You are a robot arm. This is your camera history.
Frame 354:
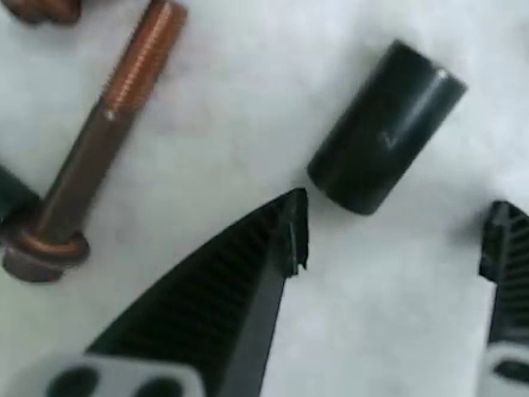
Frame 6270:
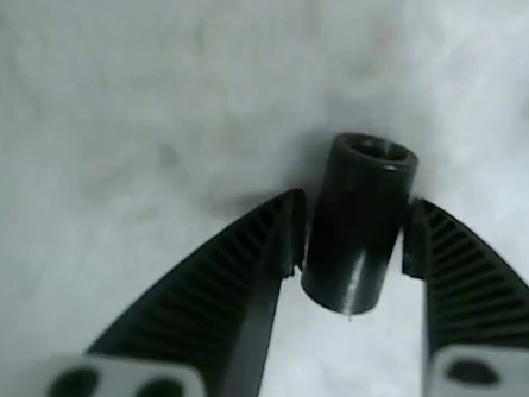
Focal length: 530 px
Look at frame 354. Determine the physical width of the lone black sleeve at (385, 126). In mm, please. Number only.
19
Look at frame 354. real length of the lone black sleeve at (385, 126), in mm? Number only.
38
